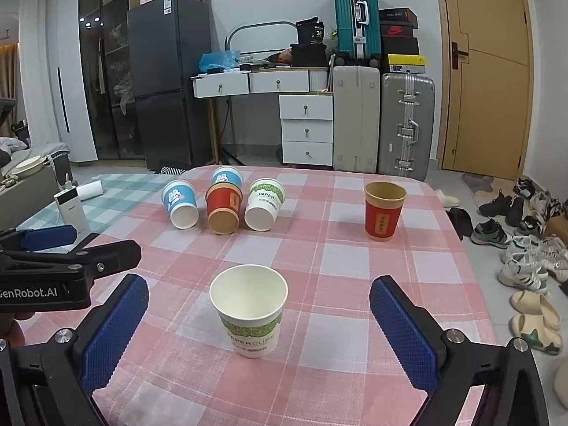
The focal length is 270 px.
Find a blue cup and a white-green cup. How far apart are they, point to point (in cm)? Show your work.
Blue cup: pixel (179, 194), depth ~ 52.1 cm
White-green cup: pixel (247, 295), depth ~ 27.9 cm
Difference in the image plane ~ 18.4 cm
Depth difference = 52.1 - 27.9 = 24.2 cm
Distance = sqrt(difference in the image plane**2 + depth difference**2) = sqrt(18.4**2 + 24.2**2) = 30.4 cm
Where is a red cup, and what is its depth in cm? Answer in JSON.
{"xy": [389, 202], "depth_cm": 39.3}
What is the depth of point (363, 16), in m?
1.384
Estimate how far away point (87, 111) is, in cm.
248.2
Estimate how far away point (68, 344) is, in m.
0.060
